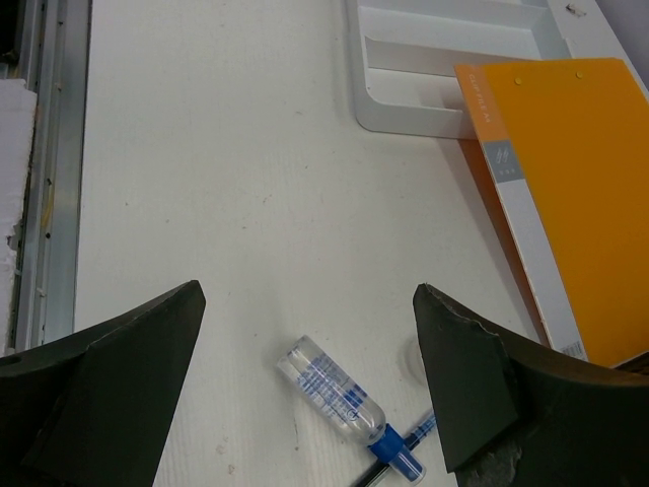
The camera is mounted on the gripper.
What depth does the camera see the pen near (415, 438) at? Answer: 30.8cm
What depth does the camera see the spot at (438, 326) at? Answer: 12.2cm
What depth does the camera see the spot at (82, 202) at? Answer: 33.5cm
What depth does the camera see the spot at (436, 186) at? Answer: 41.0cm
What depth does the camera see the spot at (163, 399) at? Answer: 11.5cm
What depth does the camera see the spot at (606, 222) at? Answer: 39.6cm
